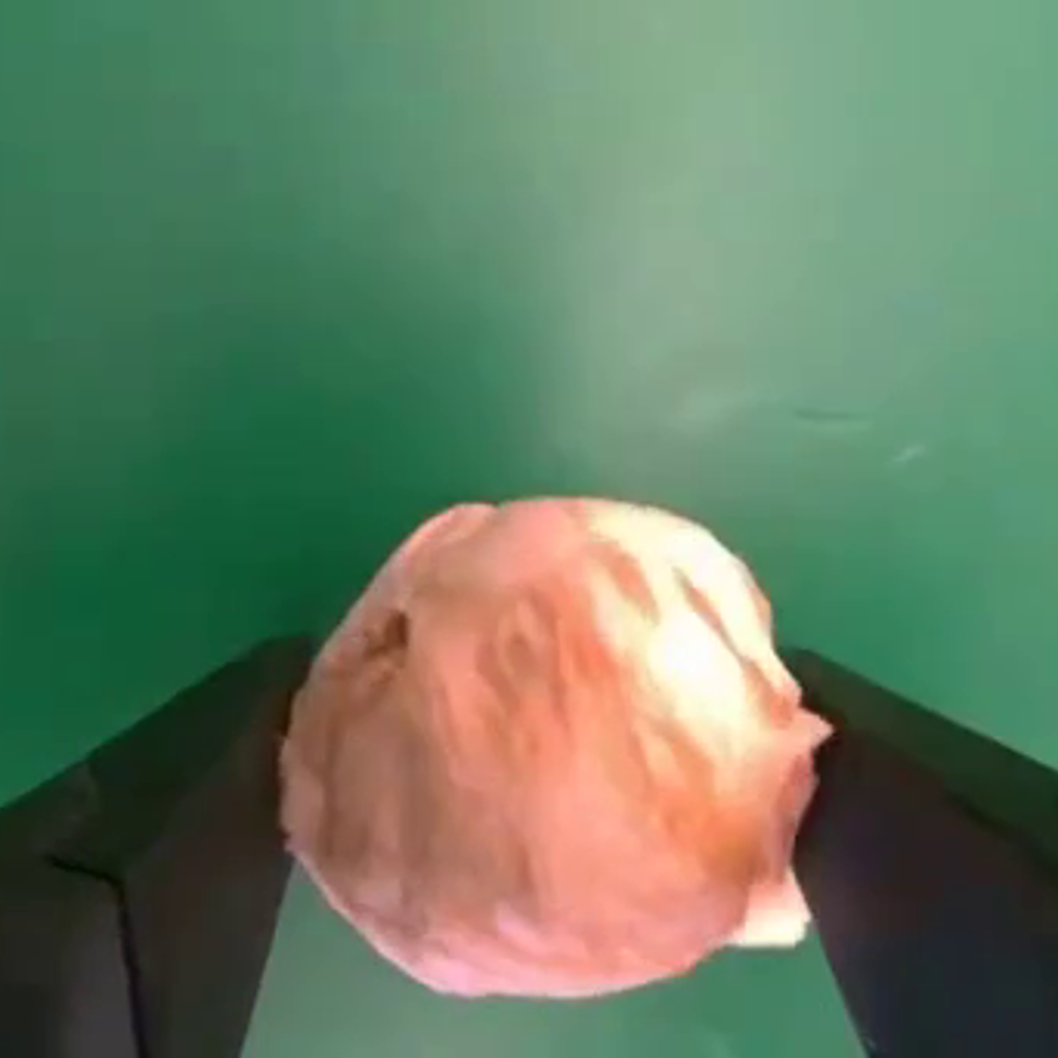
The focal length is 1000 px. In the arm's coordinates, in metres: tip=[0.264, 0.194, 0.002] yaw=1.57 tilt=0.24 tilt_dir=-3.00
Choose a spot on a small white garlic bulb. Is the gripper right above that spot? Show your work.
Small white garlic bulb: at (555, 731)
Going straight down, the gripper lands at: (546, 675)
Offset right in the image ≈ -0.001 m
Offset up in the image ≈ 0.004 m
Image right, in the arm's axes = (cos(yaw), sin(yaw)) = (cos(1.57), sin(1.57)) = (0.001, 1.000)
Image up, in the arm's axes = (-sin(yaw), cos(yaw)) = (-1.000, 0.001)
Move = offset right · image right + offset up · image up = -0.001 · (0.001, 1.000) + 0.004 · (-1.000, 0.001) = (-0.004, -0.001) m
New position = tip + move = (0.264, 0.194) + (-0.004, -0.001) = (0.260, 0.193) m
Distance to move = √((-0.004)² + (-0.001)²) = 0.004 m
Lined up (within 0.02 m)? 0.004 < 0.02, so yes
